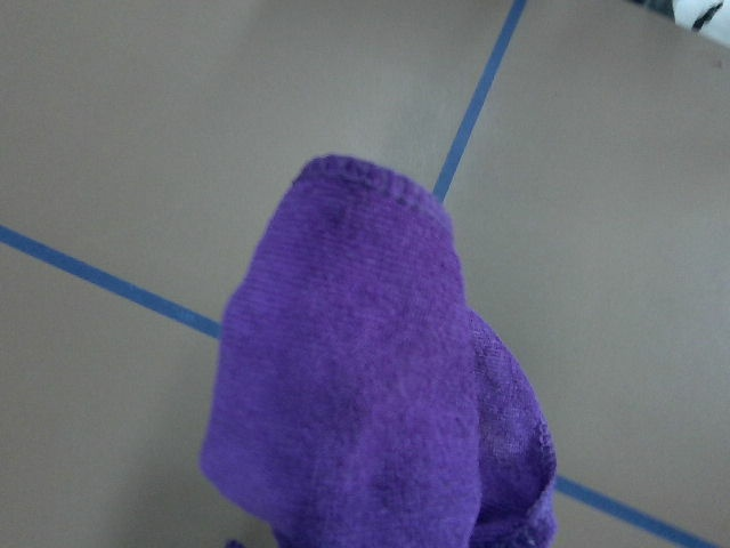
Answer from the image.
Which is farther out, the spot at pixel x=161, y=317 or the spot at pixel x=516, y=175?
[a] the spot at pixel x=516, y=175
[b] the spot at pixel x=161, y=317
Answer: [a] the spot at pixel x=516, y=175
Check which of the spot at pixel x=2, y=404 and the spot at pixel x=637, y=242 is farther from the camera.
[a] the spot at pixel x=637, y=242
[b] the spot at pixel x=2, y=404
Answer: [a] the spot at pixel x=637, y=242
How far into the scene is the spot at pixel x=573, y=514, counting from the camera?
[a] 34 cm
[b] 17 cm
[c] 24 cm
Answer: [a] 34 cm
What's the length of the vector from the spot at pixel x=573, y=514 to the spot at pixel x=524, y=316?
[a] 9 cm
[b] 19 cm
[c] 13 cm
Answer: [c] 13 cm
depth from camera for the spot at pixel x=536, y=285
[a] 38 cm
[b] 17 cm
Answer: [a] 38 cm
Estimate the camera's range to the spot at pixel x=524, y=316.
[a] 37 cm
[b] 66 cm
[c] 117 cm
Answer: [a] 37 cm
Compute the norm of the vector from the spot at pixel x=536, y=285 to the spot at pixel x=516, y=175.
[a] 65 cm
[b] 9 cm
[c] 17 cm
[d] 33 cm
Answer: [b] 9 cm
